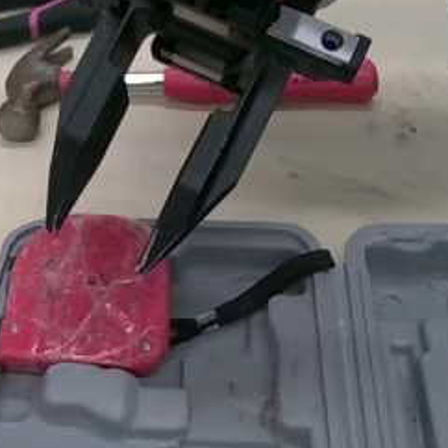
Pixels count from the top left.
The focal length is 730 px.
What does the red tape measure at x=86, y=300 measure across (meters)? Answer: 0.058 meters
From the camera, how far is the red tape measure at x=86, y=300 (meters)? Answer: 0.254 meters
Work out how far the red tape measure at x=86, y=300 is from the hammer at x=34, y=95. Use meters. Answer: 0.138 meters
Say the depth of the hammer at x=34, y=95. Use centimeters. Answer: 35.0 centimeters
